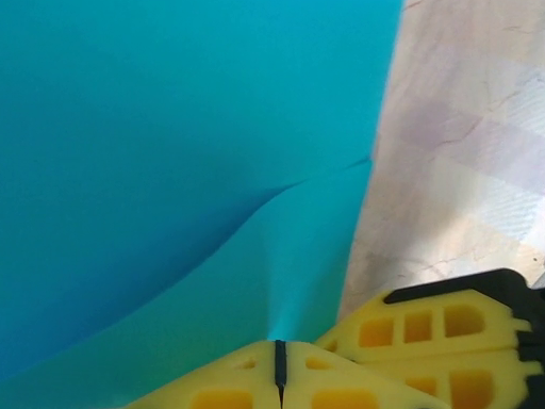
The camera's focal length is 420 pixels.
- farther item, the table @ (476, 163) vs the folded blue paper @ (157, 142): the table
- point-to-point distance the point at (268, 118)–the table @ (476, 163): 4.5 inches
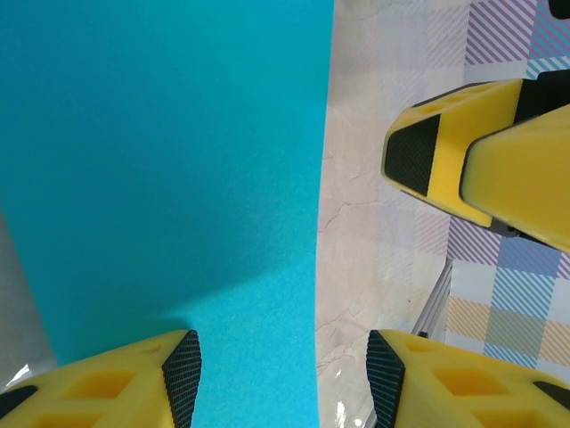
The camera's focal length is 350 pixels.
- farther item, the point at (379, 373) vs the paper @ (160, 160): the paper @ (160, 160)
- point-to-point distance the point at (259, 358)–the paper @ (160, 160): 4.0 inches
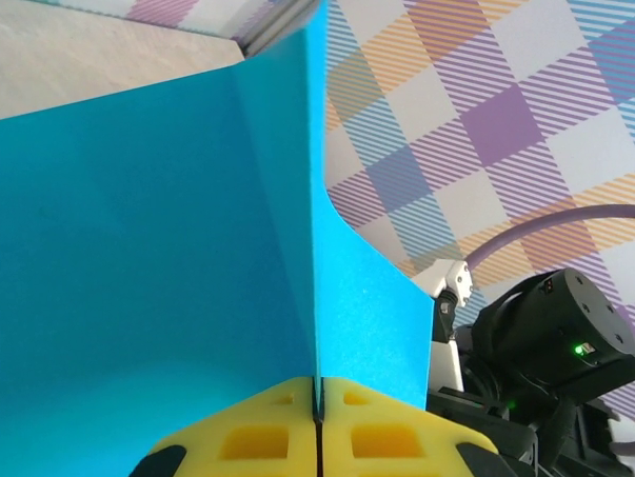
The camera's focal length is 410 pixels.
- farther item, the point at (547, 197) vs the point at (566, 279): the point at (547, 197)
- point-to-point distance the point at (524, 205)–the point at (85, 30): 24.5 inches
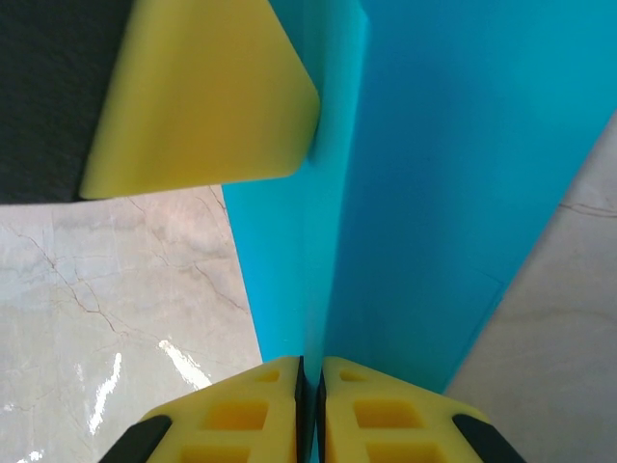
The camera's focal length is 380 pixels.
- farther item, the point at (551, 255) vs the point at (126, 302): the point at (126, 302)
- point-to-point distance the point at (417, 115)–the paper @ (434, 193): 0.7 inches
